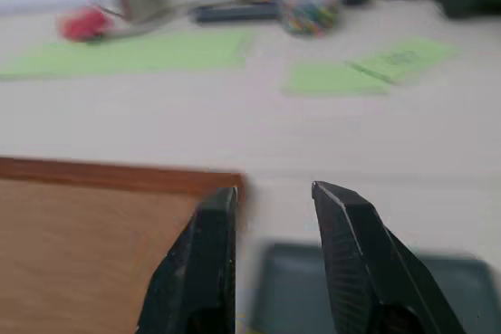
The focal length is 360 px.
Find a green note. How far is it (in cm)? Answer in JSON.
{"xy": [311, 77], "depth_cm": 30.0}
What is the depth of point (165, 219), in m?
0.178
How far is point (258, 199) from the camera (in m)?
0.194
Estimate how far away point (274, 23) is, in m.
0.417
